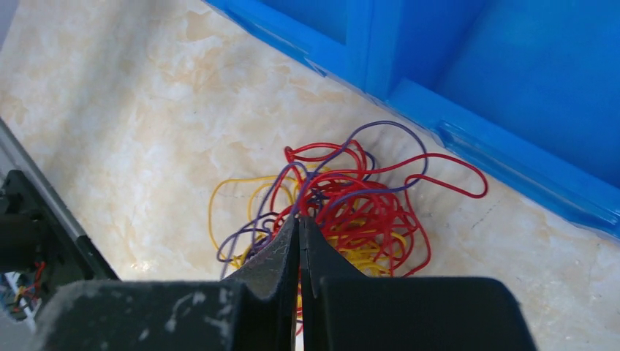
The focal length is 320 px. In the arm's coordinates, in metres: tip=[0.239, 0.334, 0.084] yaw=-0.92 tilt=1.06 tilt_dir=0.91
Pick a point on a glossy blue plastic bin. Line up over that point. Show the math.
Glossy blue plastic bin: at (496, 69)
Going straight down, the gripper lands at: (328, 221)
Error right in the image ≈ 0.092 m
Error up in the image ≈ 0.087 m
Image right, in the arm's axes = (cos(yaw), sin(yaw)) = (cos(-0.92), sin(-0.92)) = (0.606, -0.796)
Image up, in the arm's axes = (-sin(yaw), cos(yaw)) = (0.796, 0.606)
Move = error right × image right + error up × image up = 0.092 × (0.606, -0.796) + 0.087 × (0.796, 0.606) = (0.125, -0.021) m
Target = tip + move = (0.239, 0.334) + (0.125, -0.021) = (0.364, 0.313) m
Length of the move = √(0.125² + (-0.021)²) = 0.127 m
Lined up before moving (within 0.02 m)? 0.127 ≥ 0.02, so no
